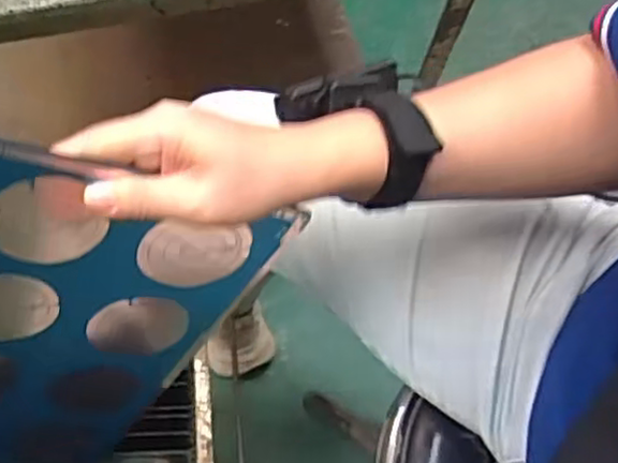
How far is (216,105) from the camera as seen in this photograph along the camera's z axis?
0.610 meters

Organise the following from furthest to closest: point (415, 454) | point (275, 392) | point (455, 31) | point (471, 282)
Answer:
point (275, 392) → point (455, 31) → point (415, 454) → point (471, 282)

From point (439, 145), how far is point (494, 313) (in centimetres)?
21.3

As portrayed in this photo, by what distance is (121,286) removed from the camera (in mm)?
414

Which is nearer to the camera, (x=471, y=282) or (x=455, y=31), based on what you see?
(x=471, y=282)

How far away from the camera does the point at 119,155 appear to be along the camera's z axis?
33.2 cm

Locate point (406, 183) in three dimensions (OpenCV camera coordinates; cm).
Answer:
(4.7, -2.5, 39.0)

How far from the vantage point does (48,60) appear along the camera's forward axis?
0.874m

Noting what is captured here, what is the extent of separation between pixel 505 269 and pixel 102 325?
285 mm

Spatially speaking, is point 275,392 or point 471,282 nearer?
point 471,282

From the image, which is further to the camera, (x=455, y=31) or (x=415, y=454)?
(x=455, y=31)

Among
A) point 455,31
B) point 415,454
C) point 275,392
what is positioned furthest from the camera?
point 275,392

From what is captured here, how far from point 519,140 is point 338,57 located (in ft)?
2.502

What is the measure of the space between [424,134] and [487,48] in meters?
0.997

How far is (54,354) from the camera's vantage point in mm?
447

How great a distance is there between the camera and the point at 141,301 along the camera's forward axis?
428 mm

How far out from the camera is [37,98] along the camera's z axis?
2.962 feet

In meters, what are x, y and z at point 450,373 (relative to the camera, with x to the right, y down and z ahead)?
(0.094, 0.100, 0.559)

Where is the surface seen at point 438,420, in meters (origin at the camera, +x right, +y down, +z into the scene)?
(0.093, 0.146, 0.607)

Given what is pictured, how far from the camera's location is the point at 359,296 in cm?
57.3

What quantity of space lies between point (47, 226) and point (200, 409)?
1.349 ft

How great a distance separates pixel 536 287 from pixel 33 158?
14.38 inches

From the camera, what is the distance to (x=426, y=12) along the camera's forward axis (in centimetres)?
133.4
